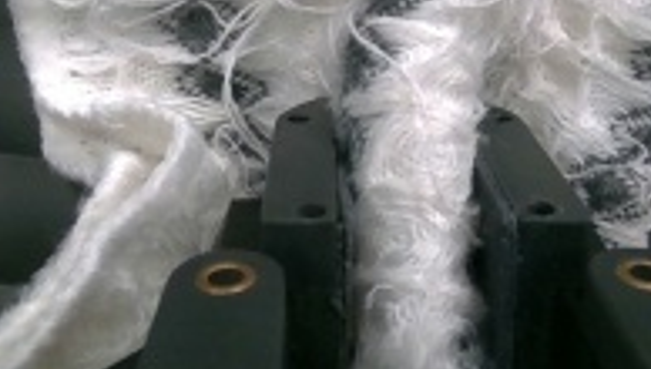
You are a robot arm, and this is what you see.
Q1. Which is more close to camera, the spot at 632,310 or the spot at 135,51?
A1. The spot at 632,310.

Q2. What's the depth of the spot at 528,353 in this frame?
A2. 8.0 centimeters.

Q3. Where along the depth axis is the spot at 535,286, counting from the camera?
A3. 7.9 centimeters.

